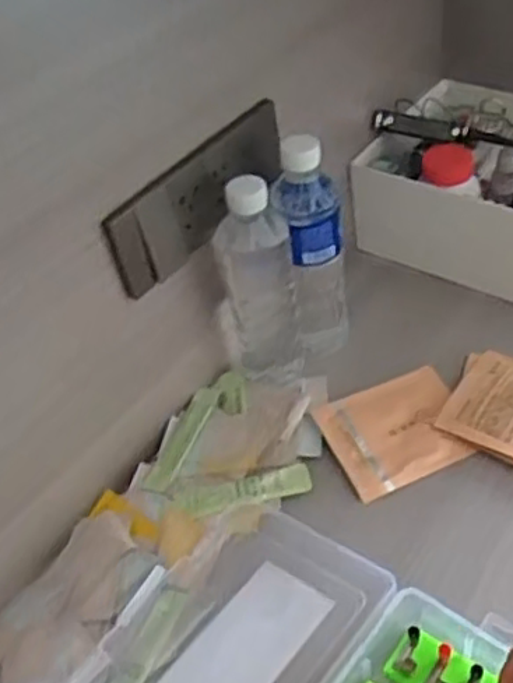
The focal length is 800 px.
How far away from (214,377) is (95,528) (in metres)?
0.185

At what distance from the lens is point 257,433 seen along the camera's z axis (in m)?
0.701

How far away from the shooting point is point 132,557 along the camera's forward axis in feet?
2.041

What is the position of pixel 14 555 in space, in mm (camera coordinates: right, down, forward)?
(-185, 165, 640)

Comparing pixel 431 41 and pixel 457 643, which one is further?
pixel 431 41

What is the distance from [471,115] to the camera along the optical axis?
867 millimetres

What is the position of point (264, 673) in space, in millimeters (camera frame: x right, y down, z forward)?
(7, 226, 549)

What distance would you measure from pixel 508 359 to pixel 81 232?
0.399 metres

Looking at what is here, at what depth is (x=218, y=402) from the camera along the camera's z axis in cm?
72.2

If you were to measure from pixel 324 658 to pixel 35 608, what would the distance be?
22.5cm

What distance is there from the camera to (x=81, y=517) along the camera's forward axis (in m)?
0.678

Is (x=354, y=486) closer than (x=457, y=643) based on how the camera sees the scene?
No

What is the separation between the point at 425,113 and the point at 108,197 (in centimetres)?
39.1

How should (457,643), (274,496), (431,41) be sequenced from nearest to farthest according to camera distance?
(457,643) < (274,496) < (431,41)

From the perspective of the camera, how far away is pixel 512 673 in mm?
459

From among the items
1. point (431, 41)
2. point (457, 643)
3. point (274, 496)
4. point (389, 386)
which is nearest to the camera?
point (457, 643)

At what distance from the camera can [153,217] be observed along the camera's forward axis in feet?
1.985

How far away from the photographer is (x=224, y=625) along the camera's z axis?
58.7 centimetres

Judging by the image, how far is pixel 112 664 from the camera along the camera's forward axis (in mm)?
584

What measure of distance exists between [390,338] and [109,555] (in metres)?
0.328

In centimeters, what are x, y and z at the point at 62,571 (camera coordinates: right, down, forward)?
(-14.9, 17.8, 63.7)

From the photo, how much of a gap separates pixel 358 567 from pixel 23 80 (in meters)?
0.397

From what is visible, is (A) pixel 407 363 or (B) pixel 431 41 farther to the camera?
(B) pixel 431 41
